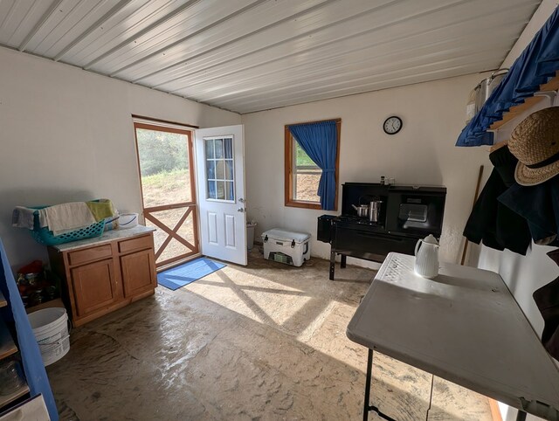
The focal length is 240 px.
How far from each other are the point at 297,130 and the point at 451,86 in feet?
6.26

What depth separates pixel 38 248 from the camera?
218 centimetres

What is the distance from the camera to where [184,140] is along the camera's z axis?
357cm

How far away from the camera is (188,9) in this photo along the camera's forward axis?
1438 millimetres

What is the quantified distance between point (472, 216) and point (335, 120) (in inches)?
90.3

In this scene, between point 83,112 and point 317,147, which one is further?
point 317,147

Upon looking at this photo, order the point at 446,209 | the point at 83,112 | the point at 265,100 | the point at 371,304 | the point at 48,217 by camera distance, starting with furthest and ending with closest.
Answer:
the point at 265,100 → the point at 446,209 → the point at 83,112 → the point at 48,217 → the point at 371,304

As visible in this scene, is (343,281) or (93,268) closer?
(93,268)

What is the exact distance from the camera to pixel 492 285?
4.46ft

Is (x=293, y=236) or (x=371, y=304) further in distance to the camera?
(x=293, y=236)

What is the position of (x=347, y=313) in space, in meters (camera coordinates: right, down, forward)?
(0.68, 1.03, 2.37)

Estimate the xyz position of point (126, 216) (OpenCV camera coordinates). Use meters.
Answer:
(-1.69, 0.06, 2.61)

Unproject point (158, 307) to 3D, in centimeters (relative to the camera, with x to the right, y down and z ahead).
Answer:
(-126, 101, 247)

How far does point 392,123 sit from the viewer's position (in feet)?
9.66

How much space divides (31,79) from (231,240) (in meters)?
2.57

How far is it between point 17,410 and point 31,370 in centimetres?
17

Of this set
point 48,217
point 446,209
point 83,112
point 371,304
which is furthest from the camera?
point 446,209

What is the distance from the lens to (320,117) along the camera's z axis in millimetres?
3438

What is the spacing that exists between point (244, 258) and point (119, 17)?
2.75 metres

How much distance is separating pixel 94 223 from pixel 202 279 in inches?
54.3

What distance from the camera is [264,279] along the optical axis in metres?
3.07

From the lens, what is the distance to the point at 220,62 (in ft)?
7.11

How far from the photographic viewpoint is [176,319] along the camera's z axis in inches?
89.7
